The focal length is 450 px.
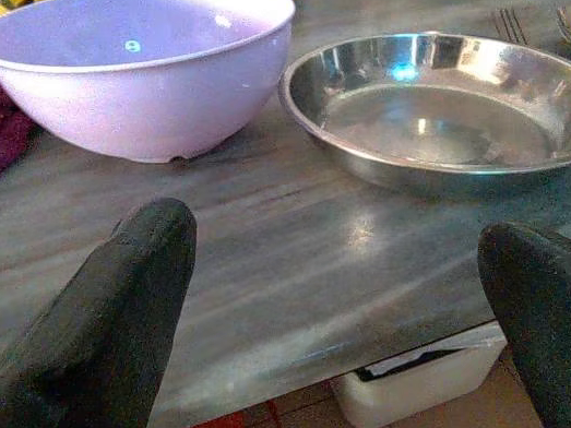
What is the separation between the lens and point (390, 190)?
190 millimetres

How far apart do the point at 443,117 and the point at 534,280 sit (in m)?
0.17

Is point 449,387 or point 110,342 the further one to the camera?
point 449,387

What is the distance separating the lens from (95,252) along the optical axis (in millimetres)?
75

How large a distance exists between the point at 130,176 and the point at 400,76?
0.539ft

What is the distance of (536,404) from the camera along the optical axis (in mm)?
78

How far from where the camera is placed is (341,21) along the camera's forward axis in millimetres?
377

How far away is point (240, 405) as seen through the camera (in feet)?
0.44

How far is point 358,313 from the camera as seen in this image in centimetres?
14.4

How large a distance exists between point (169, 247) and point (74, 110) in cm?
12.1

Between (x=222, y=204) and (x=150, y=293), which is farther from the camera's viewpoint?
(x=222, y=204)

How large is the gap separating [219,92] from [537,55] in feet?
0.59

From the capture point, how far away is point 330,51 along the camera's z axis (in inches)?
9.65

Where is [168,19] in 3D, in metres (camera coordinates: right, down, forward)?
(-0.067, -0.112, 0.253)

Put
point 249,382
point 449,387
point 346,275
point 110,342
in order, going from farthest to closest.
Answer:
point 449,387
point 346,275
point 249,382
point 110,342

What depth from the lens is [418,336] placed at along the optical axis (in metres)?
0.14

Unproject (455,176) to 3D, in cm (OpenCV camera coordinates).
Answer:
(6.5, -1.4, 16.5)

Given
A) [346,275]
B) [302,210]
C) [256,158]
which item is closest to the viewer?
[346,275]

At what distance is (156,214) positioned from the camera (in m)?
0.09

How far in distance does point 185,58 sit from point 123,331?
0.12 metres

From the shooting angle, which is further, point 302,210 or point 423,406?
point 423,406

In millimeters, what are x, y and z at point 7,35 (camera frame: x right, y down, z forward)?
(-125, -80, 202)

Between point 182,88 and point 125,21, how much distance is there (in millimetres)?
108
